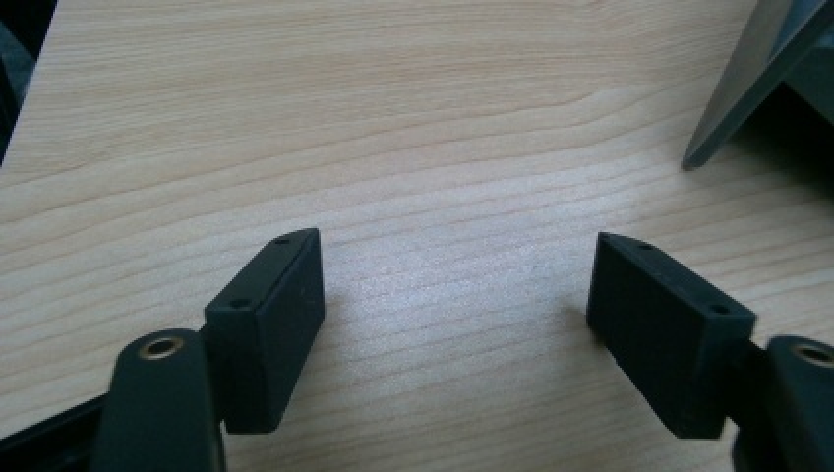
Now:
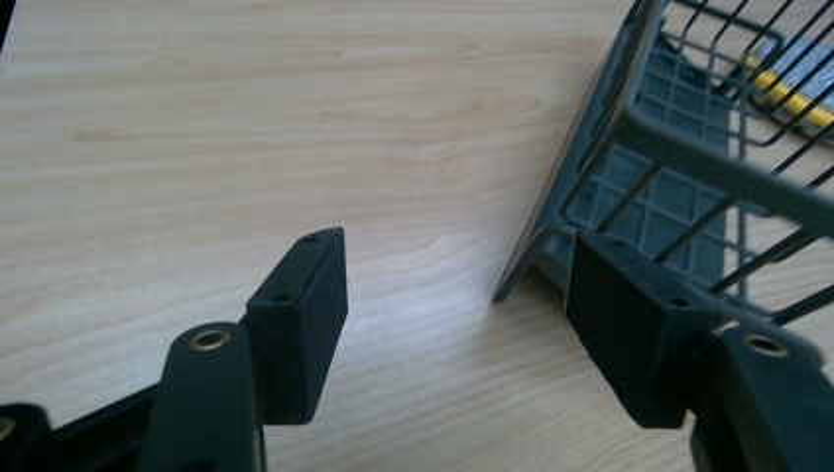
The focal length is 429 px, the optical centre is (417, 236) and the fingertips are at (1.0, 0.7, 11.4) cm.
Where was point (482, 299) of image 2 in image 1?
[667, 165]
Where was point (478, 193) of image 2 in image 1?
[648, 40]
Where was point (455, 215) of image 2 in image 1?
[617, 64]
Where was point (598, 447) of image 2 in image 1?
out of view
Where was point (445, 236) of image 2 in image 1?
[606, 89]
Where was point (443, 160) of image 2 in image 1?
[595, 2]
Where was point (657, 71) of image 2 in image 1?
out of view
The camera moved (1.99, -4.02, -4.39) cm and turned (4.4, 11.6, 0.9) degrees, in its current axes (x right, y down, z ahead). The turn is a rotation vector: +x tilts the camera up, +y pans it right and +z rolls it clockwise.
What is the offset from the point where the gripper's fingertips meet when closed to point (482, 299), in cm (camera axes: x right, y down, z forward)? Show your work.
Match in image 1: (667, 165)
Lens distortion: small
Corrected for the turn = (667, 165) rotated by (-4.4, -11.6, -0.9) degrees = (559, 200)
Disparity in y = 200 - 299 = -99 px
Pixels from centre = 200 - 236 = -36 px
Depth = (focal length * move down - pixels from centre * move ahead) / disparity = (429 * (-4.02) - (-36) * (-4.39)) / (-99) = (-1724.58 - 158.04) / (-99) = -1882.62 / (-99) = 19.0 cm
Right of the camera = (x - centre x) * depth / focal length = (482 - 417) * 19.0 / 429 = 2.9 cm
Down from the camera = (y - centre y) * depth / focal length = (299 - 236) * 19.0 / 429 = 2.8 cm
Offset = (right, down, depth) - fingertips = (2.9, 2.8, 19.0) - (1.0, 0.7, 11.4) = (1.9, 2.1, 7.6) cm
Is that point where the fingertips would close? no
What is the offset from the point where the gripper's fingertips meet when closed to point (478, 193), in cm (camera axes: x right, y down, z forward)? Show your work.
Match in image 1: (648, 40)
Lens distortion: small
Corrected for the turn = (648, 40) rotated by (-4.4, -11.6, -0.9) degrees = (538, 90)
Disparity in y = 90 - 193 = -103 px
Pixels from centre = 90 - 236 = -146 px
Depth = (focal length * move down - pixels from centre * move ahead) / disparity = (429 * (-4.02) - (-146) * (-4.39)) / (-103) = (-1724.58 - 640.94) / (-103) = -2365.52 / (-103) = 23.0 cm
Right of the camera = (x - centre x) * depth / focal length = (478 - 417) * 23.0 / 429 = 3.3 cm
Down from the camera = (y - centre y) * depth / focal length = (193 - 236) * 23.0 / 429 = -2.3 cm
Offset = (right, down, depth) - fingertips = (3.3, -2.3, 23.0) - (1.0, 0.7, 11.4) = (2.3, -3.0, 11.6) cm
Is that point where the fingertips would close? no
